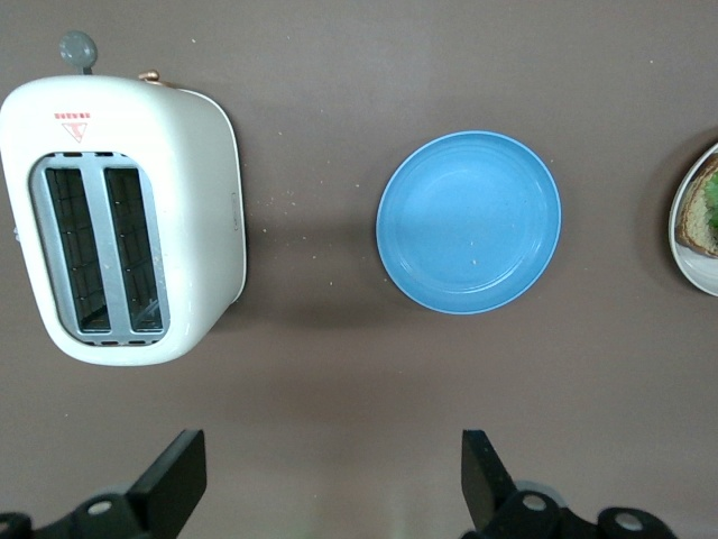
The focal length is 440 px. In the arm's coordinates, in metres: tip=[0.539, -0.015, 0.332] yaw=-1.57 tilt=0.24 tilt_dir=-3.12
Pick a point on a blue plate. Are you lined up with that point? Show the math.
Blue plate: at (469, 216)
Going straight down, the gripper lands at: (350, 231)
Offset right in the image ~ 0.132 m
Offset up in the image ~ 0.016 m
Image right, in the arm's axes = (cos(yaw), sin(yaw)) = (cos(-1.57), sin(-1.57)) = (0.001, -1.000)
Image up, in the arm's axes = (-sin(yaw), cos(yaw)) = (1.000, 0.001)
Move = offset right * image right + offset up * image up = 0.132 * (0.001, -1.000) + 0.016 * (1.000, 0.001) = (0.016, -0.132) m
New position = tip + move = (0.539, -0.015) + (0.016, -0.132) = (0.555, -0.147) m
Length of the move = sqrt(0.016**2 + (-0.132)**2) = 0.133 m
Lined up (within 0.02 m)? 0.133 >= 0.02, so no
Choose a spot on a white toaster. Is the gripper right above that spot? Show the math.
White toaster: at (120, 165)
Going straight down, the gripper lands at: (350, 231)
Offset right in the image ~ -0.160 m
Offset up in the image ~ 0.089 m
Image right, in the arm's axes = (cos(yaw), sin(yaw)) = (cos(-1.57), sin(-1.57)) = (0.001, -1.000)
Image up, in the arm's axes = (-sin(yaw), cos(yaw)) = (1.000, 0.001)
Move = offset right * image right + offset up * image up = -0.160 * (0.001, -1.000) + 0.089 * (1.000, 0.001) = (0.089, 0.160) m
New position = tip + move = (0.539, -0.015) + (0.089, 0.160) = (0.628, 0.145) m
Length of the move = sqrt(0.089**2 + 0.160**2) = 0.183 m
Lined up (within 0.02 m)? 0.183 >= 0.02, so no
